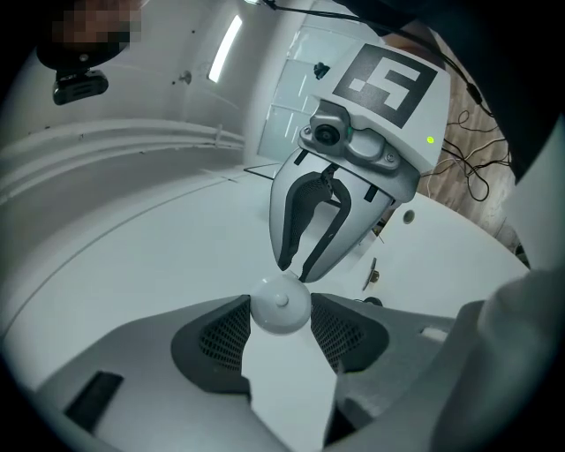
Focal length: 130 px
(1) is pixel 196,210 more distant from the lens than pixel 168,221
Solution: yep
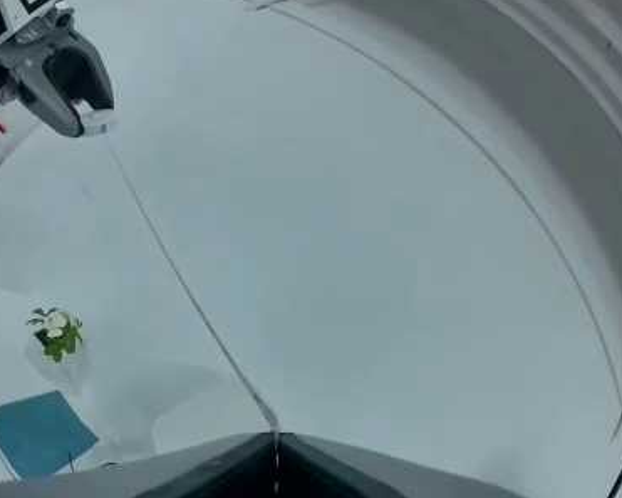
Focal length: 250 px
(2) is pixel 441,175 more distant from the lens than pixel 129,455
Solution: yep
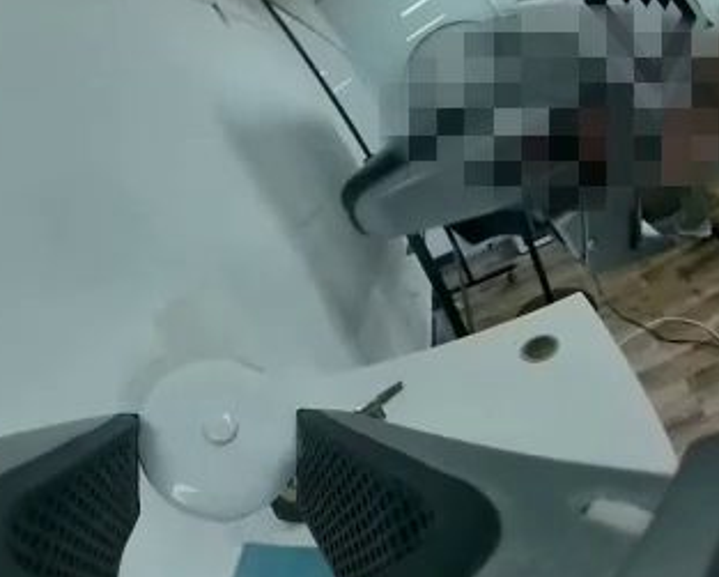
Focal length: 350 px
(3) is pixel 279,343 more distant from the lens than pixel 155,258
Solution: yep
